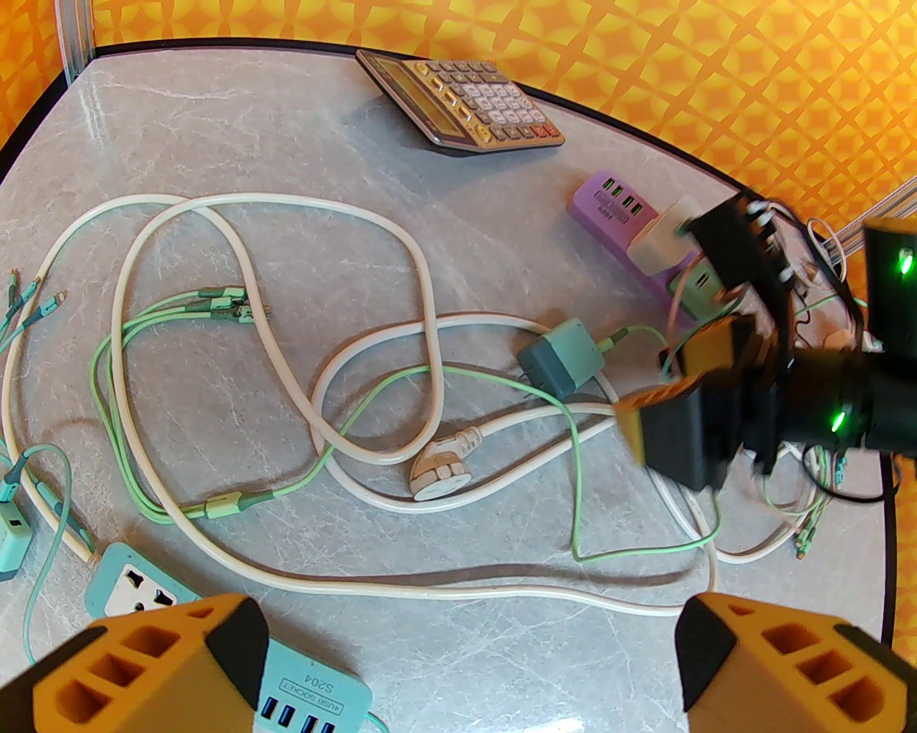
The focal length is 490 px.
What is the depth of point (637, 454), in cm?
24.8
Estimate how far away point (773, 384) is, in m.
0.195
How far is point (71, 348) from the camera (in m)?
0.232
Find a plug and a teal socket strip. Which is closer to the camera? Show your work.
Plug: pixel (440, 472), depth: about 26.0 cm
Teal socket strip: pixel (306, 696), depth: about 19.7 cm
Comparison: 19.7 < 26.0
Closer: teal socket strip
